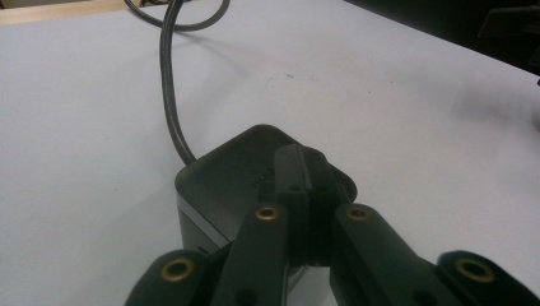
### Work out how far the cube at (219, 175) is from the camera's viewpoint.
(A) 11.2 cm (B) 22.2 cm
A

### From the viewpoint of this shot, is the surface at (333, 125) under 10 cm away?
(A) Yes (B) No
B

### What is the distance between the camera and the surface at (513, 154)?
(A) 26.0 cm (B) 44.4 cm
A

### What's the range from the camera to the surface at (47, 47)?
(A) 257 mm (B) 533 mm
A

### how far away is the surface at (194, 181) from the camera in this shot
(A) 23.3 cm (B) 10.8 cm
B

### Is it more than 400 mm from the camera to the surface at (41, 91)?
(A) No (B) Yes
A

